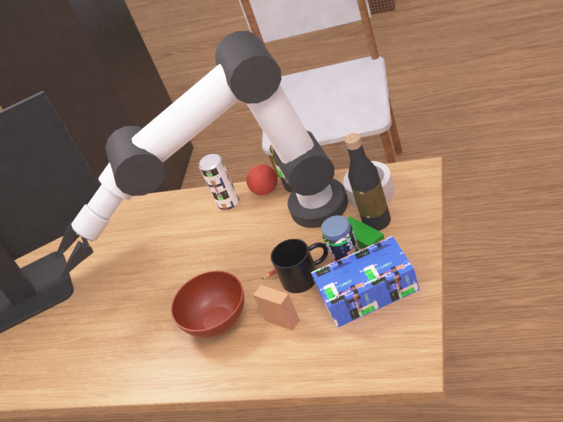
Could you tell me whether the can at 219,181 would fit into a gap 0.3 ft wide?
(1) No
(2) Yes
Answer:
(2) Yes
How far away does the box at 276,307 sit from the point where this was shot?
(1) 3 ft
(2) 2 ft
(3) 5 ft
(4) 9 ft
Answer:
(3) 5 ft
